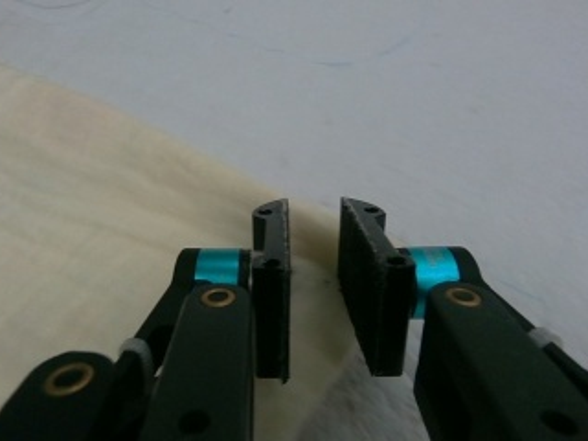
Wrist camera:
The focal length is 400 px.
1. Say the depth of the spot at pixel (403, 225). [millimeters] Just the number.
117
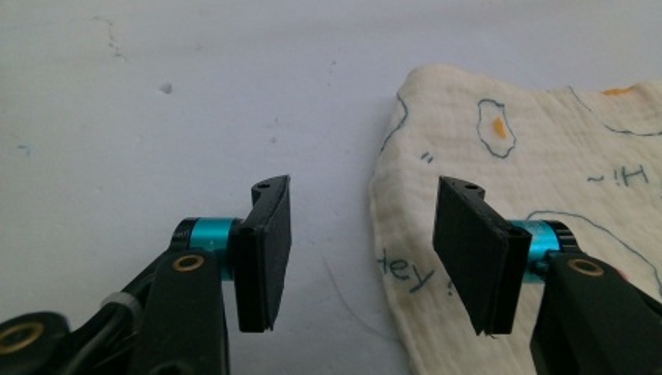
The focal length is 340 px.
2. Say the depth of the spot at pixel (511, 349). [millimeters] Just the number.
110
